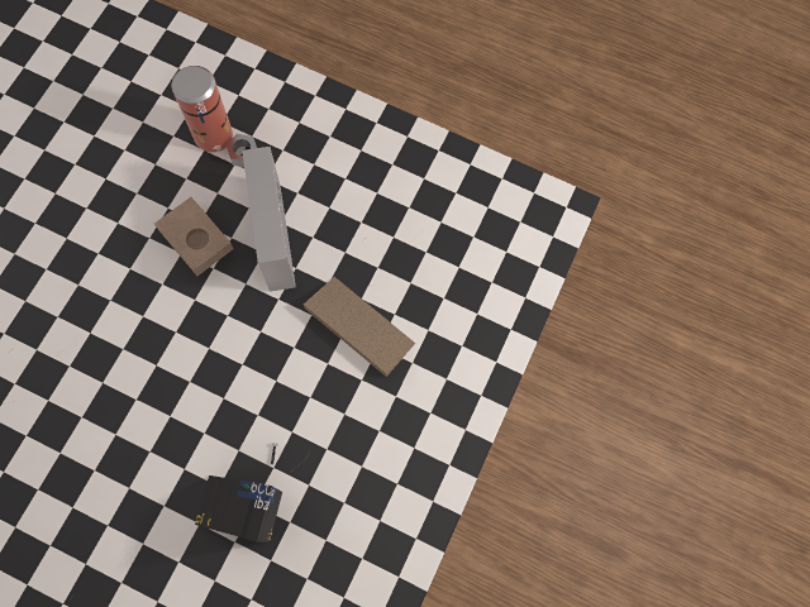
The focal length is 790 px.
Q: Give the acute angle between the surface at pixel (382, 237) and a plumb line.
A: Approx. 90 degrees.
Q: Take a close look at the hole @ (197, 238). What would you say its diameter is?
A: Approx. 3.0 cm.
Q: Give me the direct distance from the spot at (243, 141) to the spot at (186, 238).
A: Approx. 15.8 cm.
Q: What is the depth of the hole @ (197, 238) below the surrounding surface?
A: Approx. 1.2 cm.
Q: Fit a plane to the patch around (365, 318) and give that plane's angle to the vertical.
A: Approx. 71 degrees.
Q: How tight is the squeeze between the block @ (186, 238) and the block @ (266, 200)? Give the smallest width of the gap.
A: Approx. 3.9 cm.
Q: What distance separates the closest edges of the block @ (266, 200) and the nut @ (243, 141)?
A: Approx. 3.2 cm.
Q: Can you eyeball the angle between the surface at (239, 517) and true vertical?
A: Approx. 41 degrees.
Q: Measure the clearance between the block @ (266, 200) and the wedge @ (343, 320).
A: Approx. 2.9 cm.
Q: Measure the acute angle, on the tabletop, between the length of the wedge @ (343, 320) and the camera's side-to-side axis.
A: Approx. 40 degrees.
